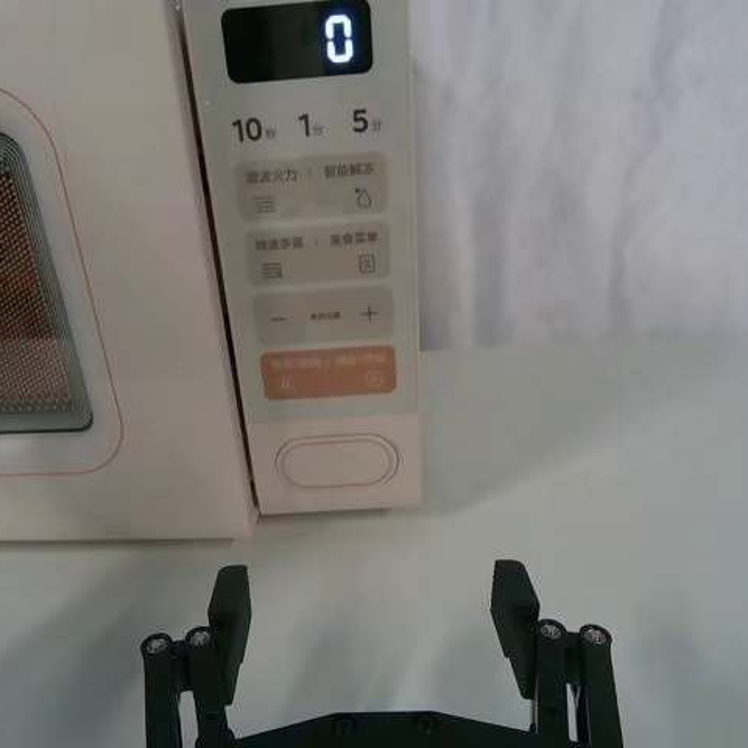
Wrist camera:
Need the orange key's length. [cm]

5.9 cm

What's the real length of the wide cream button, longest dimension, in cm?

5.8 cm

